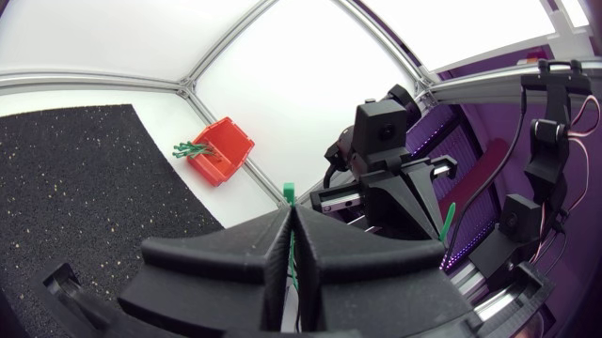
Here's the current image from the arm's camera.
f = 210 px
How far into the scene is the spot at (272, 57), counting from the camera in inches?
~30.9 in.
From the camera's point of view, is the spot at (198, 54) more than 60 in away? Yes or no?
No.
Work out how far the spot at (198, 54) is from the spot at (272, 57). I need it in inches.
~12.3 in.
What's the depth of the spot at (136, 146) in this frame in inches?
~16.5 in.
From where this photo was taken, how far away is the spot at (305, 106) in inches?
~31.7 in.
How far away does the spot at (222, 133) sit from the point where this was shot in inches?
~28.8 in.
